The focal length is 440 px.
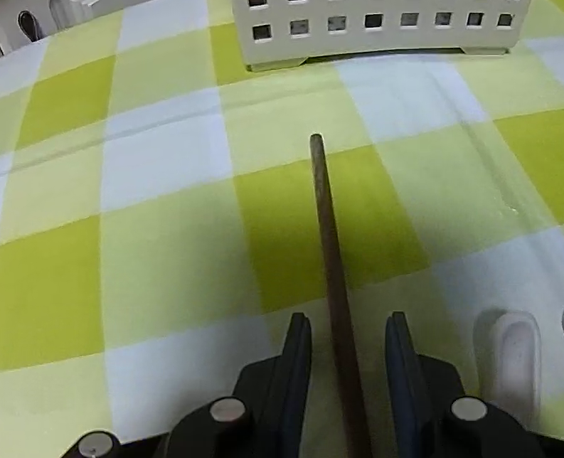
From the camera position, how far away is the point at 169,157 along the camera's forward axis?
179mm

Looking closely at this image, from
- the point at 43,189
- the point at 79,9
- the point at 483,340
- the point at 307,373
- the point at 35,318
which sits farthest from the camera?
the point at 79,9

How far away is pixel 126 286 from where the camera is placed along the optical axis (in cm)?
14.9

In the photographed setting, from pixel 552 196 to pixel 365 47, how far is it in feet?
0.357

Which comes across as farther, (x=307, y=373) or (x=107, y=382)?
(x=107, y=382)

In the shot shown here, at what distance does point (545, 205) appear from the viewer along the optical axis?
14.7 cm

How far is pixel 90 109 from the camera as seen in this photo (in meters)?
0.204

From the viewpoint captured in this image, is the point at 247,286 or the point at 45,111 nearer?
the point at 247,286

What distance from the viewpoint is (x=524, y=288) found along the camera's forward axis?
0.131 meters

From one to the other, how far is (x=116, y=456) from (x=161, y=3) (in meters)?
0.269

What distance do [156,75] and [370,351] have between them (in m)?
0.170

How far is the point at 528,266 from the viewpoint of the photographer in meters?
0.135

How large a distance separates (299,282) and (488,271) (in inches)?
2.52

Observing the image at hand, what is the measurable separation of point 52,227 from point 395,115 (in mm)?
153

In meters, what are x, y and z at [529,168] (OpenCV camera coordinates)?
(0.100, -0.025, 0.157)

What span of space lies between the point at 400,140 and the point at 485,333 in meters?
0.084

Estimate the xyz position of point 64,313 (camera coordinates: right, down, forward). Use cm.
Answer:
(-8.1, 3.1, 14.6)

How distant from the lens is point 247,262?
0.488 ft

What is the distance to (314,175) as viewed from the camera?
0.165 m

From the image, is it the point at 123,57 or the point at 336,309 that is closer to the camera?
the point at 336,309

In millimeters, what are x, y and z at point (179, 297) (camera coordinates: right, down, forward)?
(-35, 23, 145)

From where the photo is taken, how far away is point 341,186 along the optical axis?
0.528 feet

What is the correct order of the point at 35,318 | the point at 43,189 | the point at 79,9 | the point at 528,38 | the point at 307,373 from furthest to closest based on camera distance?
the point at 79,9
the point at 528,38
the point at 43,189
the point at 35,318
the point at 307,373
